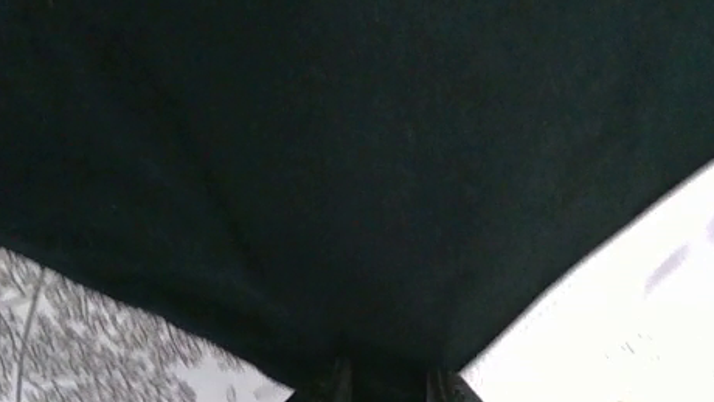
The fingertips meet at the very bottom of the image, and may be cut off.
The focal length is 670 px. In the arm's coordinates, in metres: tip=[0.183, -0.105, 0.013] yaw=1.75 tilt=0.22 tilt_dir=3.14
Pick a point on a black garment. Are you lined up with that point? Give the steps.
Black garment: pixel (311, 128)
Spot straight below the gripper: (388, 364)
Offset right in the picture ≈ -0.013 m
Offset up in the picture ≈ 0.059 m
Picture right, in the arm's axes = (cos(yaw), sin(yaw)) = (cos(1.75), sin(1.75)) = (-0.178, 0.984)
Picture up, in the arm's axes = (-sin(yaw), cos(yaw)) = (-0.984, -0.178)
Move = offset right * picture right + offset up * picture up = -0.013 * (-0.178, 0.984) + 0.059 * (-0.984, -0.178) = (-0.056, -0.023) m
Target = tip + move = (0.183, -0.105) + (-0.056, -0.023) = (0.127, -0.128) m
Length of the move = sqrt((-0.056)^2 + (-0.023)^2) = 0.061 m
Lined up (within 0.02 m)? 0.061 >= 0.02, so no
